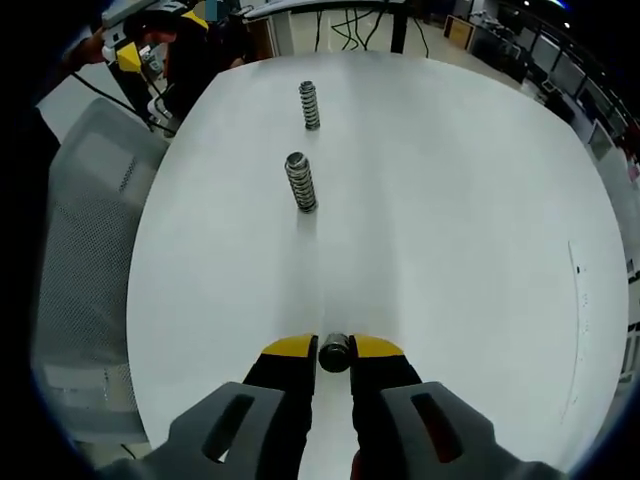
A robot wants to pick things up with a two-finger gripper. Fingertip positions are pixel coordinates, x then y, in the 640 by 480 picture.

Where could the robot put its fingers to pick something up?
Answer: [[301, 116], [318, 100]]

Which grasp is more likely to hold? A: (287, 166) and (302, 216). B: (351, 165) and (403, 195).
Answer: A

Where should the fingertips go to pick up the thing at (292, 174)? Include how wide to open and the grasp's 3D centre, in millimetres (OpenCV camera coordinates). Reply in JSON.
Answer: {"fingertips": [[278, 194], [328, 180]], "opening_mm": 37, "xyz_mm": [-18, -41, 148]}

